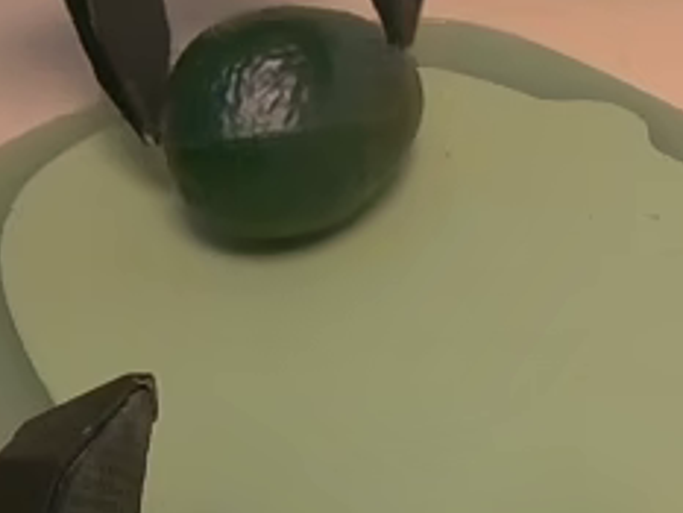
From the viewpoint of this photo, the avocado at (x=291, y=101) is 28.0 cm away.
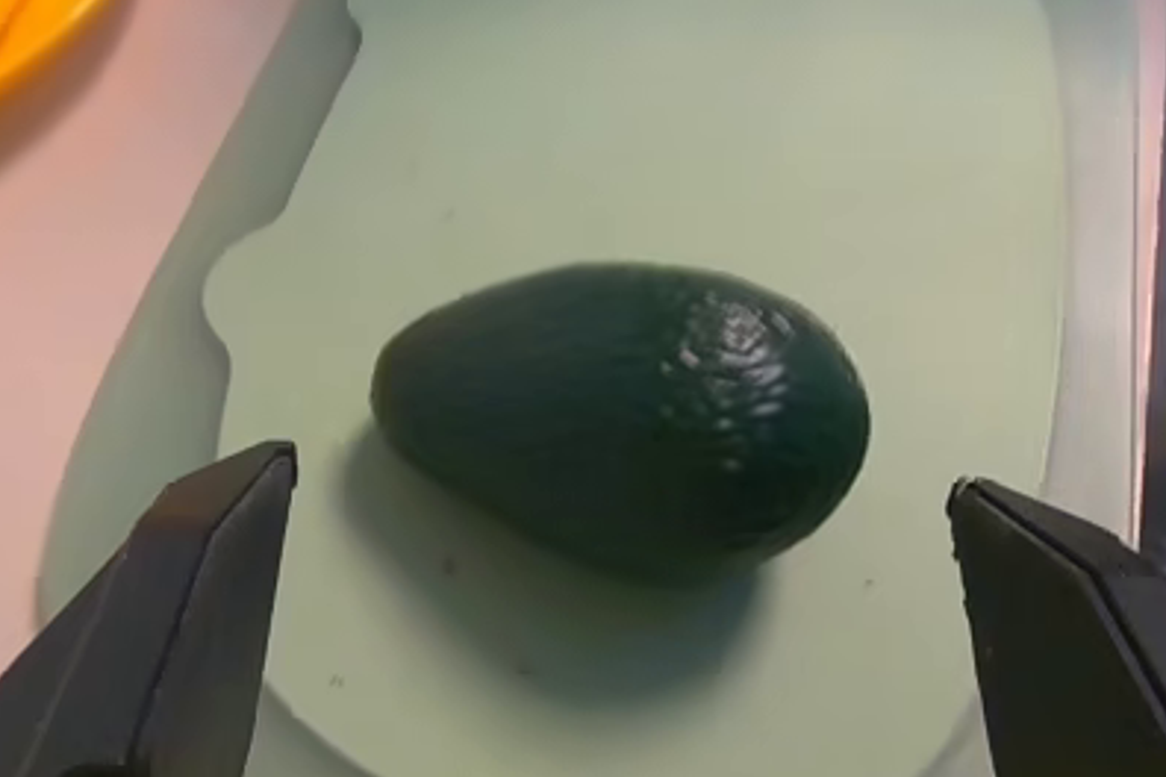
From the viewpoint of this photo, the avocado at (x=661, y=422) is 18.9 cm away.
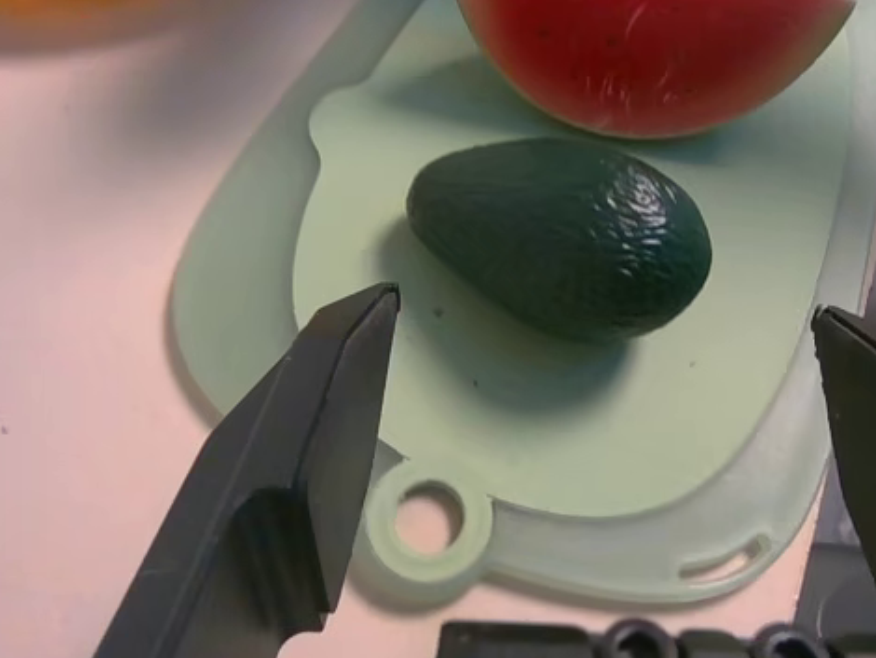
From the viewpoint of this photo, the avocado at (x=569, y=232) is 19.8 cm away.
